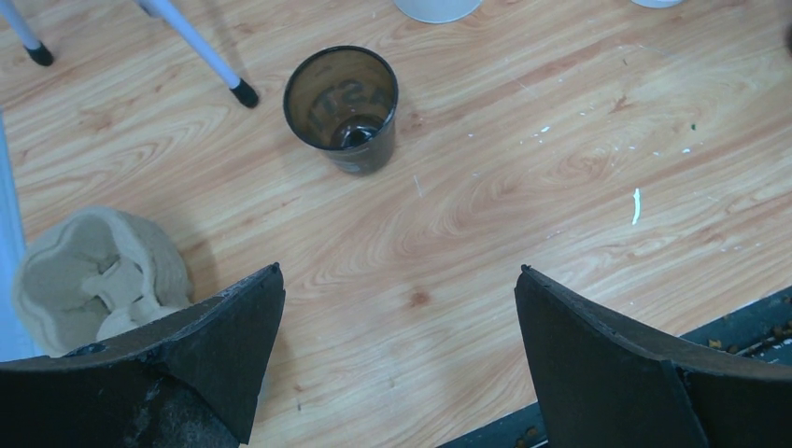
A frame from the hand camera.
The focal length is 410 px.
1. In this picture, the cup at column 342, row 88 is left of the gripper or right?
For the cup at column 342, row 88, it's left.
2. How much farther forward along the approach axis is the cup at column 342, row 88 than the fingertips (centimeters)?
The cup at column 342, row 88: 23.9 centimeters.
